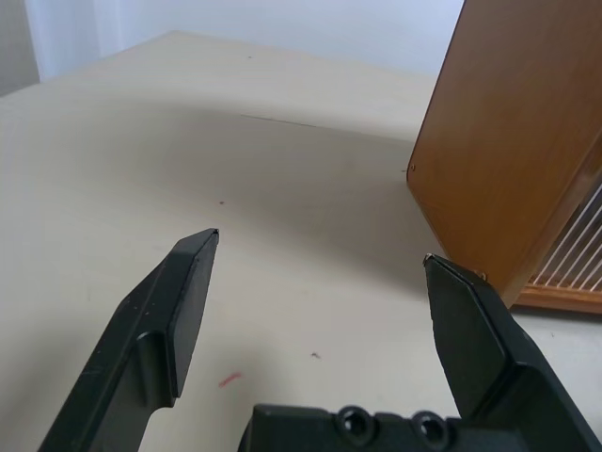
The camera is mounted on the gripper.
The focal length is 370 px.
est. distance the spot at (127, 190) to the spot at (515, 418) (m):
0.22
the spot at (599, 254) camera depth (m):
0.17
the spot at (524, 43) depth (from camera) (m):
0.17
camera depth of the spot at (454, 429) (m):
0.06
